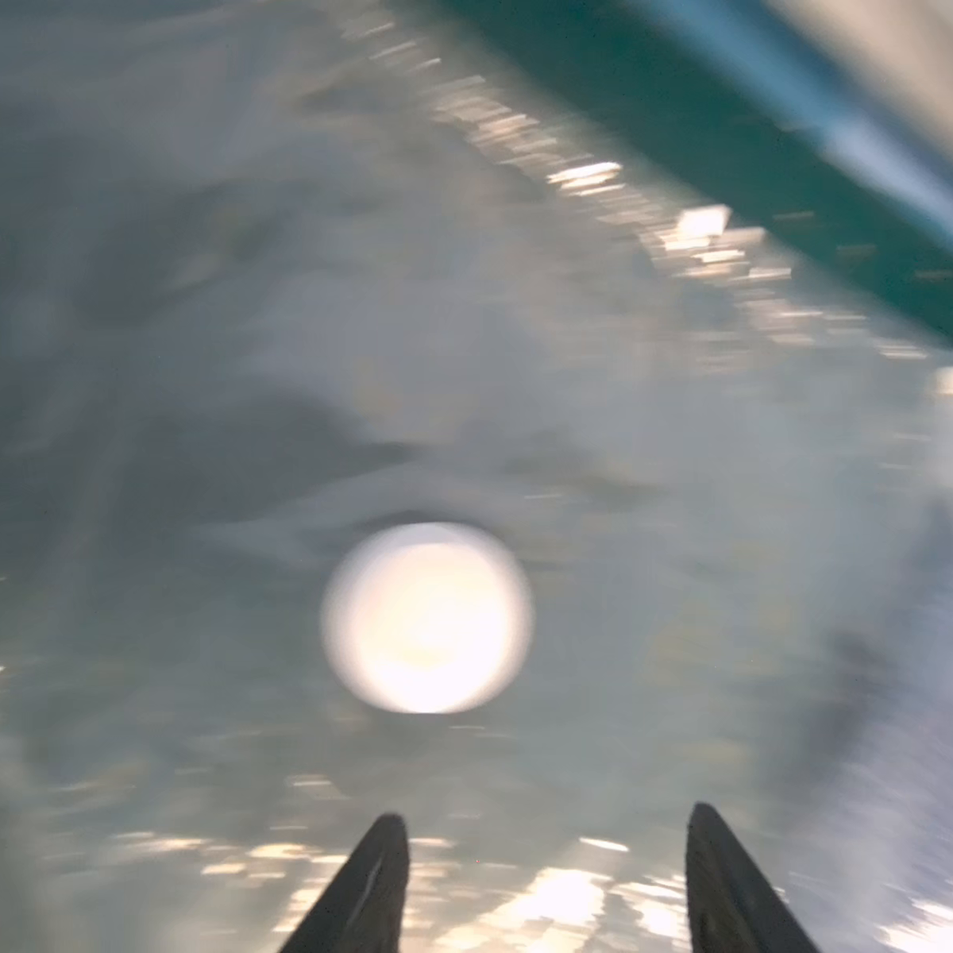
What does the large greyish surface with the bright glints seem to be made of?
Shiny plastic or similar glossy material
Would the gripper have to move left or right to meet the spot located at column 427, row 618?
Left for the spot located at column 427, row 618.
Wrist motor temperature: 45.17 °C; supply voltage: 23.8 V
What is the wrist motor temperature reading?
The wrist motor temperature is 45.17 °C.
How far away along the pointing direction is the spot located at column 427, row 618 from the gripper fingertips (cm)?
Around 6.1 cm to go.
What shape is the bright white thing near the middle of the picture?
Round
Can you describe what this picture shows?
A blurry close view of a glossy grey-green surface with a bright white round spot on it, a dark green band at the top right, and two dark gripper fingertips at the bottom.
